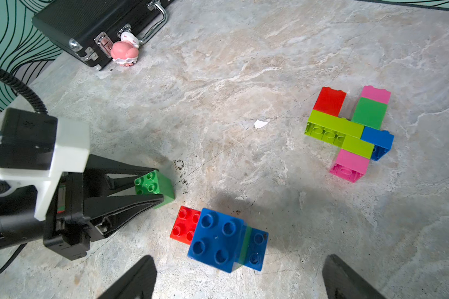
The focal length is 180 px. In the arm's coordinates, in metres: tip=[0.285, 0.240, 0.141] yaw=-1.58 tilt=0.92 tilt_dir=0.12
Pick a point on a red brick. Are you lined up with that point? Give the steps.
Red brick: at (184, 224)
Where the gripper would land if lowered straight down: (249, 261)
Error right in the picture ≈ -0.067 m
Error up in the picture ≈ 0.030 m
Picture right, in the arm's axes = (cos(yaw), sin(yaw)) = (cos(-1.58), sin(-1.58)) = (-0.009, -1.000)
Picture up, in the arm's axes = (-sin(yaw), cos(yaw)) = (1.000, -0.009)
Move = error right × picture right + error up × picture up = -0.067 × (-0.009, -1.000) + 0.030 × (1.000, -0.009) = (0.031, 0.067) m
Target = tip + move = (0.285, 0.240) + (0.031, 0.067) = (0.316, 0.307) m
Distance to move = √(0.031² + 0.067²) = 0.074 m
Lined up (within 0.02 m)? 0.074 ≥ 0.02, so no
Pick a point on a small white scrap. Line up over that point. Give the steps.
Small white scrap: at (261, 123)
Where the gripper would land if lowered straight down: (249, 261)
Error right in the picture ≈ 0.017 m
Error up in the picture ≈ 0.182 m
Picture right, in the arm's axes = (cos(yaw), sin(yaw)) = (cos(-1.58), sin(-1.58)) = (-0.009, -1.000)
Picture up, in the arm's axes = (-sin(yaw), cos(yaw)) = (1.000, -0.009)
Move = error right × picture right + error up × picture up = 0.017 × (-0.009, -1.000) + 0.182 × (1.000, -0.009) = (0.182, -0.019) m
Target = tip + move = (0.285, 0.240) + (0.182, -0.019) = (0.467, 0.221) m
Distance to move = √(0.182² + (-0.019)²) = 0.183 m
Lined up to begin with (within 0.02 m)? 0.183 ≥ 0.02, so no
